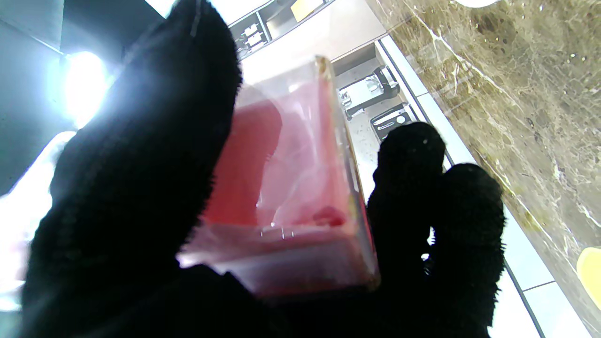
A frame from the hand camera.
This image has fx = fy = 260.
Q: What's the distance to the spot at pixel (586, 312) from the camera position, in inches? A rough figure will do. Reply in plain English.
A: Close to 13 in.
Q: What's the range from the camera to the spot at pixel (597, 36), in inches? A rough figure will do. Reply in plain English.
A: 6 in from the camera.
Q: depth from camera for the spot at pixel (568, 313)
(Unit: inches) A rough figure will do. Reply in plain English.
A: 18 in from the camera.
Q: Which is closer: the spot at pixel (102, 20), the spot at pixel (344, 54)? Reply in plain English.
A: The spot at pixel (344, 54).
Q: Is the spot at pixel (401, 28) less than 30 in out from the lens? (yes/no)
A: yes
